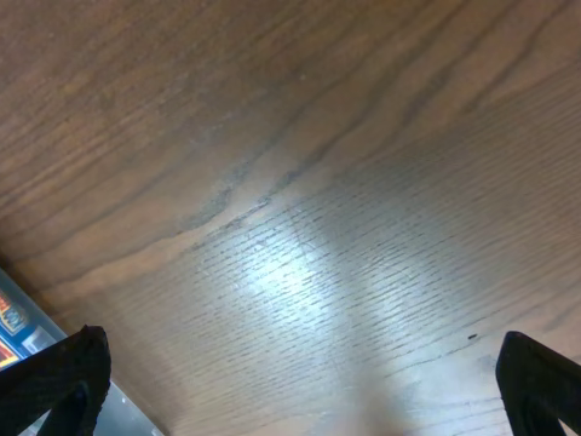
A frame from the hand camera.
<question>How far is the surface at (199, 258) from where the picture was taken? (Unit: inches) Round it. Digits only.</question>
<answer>10</answer>
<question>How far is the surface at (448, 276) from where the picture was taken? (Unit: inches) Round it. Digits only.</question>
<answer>10</answer>
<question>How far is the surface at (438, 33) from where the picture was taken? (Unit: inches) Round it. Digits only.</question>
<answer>8</answer>
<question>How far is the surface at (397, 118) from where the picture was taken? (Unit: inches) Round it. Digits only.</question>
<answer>9</answer>
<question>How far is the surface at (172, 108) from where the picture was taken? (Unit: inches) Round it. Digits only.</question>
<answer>9</answer>
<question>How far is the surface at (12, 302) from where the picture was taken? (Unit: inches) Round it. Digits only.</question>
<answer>10</answer>
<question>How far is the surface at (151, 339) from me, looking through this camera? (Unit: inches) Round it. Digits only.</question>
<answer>11</answer>
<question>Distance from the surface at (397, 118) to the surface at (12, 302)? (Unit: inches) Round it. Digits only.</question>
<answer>10</answer>
